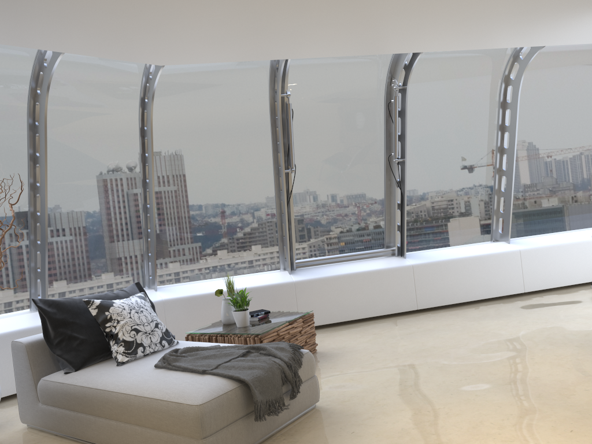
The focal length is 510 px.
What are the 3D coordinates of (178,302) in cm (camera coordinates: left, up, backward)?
(135, -93, -590)

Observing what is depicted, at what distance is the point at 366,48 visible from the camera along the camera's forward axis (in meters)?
4.85

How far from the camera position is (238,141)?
20.1 feet

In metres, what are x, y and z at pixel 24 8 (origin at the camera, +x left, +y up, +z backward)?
(1.73, 1.36, -3.27)

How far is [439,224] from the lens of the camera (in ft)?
23.1

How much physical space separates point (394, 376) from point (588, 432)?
1570 millimetres

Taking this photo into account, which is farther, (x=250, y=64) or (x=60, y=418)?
(x=250, y=64)

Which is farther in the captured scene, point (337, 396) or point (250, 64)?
point (250, 64)

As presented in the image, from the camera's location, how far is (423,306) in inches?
256

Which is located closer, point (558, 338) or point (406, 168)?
point (558, 338)

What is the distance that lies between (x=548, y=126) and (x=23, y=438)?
6.99 meters

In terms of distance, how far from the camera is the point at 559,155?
23.6 ft

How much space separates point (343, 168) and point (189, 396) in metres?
4.14

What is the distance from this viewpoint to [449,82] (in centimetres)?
649

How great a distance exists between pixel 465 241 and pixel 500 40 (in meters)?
2.98

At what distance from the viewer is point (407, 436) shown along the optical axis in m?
3.06

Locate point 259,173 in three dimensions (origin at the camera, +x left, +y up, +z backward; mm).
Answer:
(450, 592, -6284)

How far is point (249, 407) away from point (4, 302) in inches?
134

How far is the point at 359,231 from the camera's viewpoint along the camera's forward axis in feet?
22.3

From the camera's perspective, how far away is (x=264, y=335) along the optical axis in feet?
14.6

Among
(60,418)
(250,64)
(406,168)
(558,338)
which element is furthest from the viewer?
(406,168)

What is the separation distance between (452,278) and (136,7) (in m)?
4.92

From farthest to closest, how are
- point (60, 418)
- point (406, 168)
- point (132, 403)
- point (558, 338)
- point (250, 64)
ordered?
1. point (406, 168)
2. point (250, 64)
3. point (558, 338)
4. point (60, 418)
5. point (132, 403)
